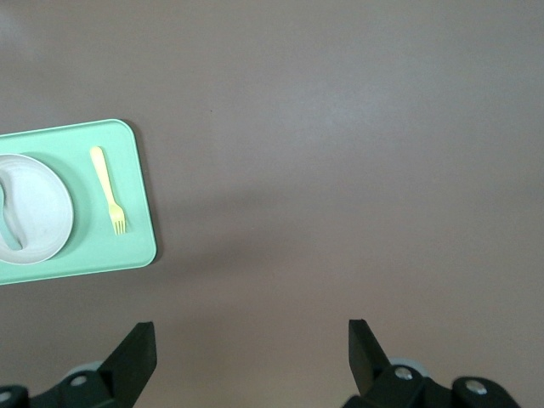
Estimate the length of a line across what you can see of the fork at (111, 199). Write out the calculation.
True size ~ 15.9 cm
Edges: (95, 146), (122, 233)
Apparent size = sqrt((122 - 95)**2 + (233 - 146)**2) = 91 px
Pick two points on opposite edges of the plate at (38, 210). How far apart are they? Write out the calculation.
True size ~ 18.7 cm
Edges: (36, 160), (36, 263)
Apparent size = 263 - 160 = 103 px
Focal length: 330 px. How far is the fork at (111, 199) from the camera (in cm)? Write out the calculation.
Distance from the camera = focal length * true size / apparent size = 330 * 15.9 / 91 = 57.7 cm
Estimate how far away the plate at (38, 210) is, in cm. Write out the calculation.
Distance from the camera = focal length * true size / apparent size = 330 * 18.7 / 103 = 59.9 cm
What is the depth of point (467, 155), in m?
0.56
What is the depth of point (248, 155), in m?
0.57
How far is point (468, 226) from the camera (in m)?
0.58
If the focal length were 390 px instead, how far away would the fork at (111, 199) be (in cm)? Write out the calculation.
Distance from the camera = focal length * true size / apparent size = 390 * 15.9 / 91 = 68.1 cm
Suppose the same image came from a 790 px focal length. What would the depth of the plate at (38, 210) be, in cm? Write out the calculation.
Distance from the camera = focal length * true size / apparent size = 790 * 18.7 / 103 = 143.4 cm
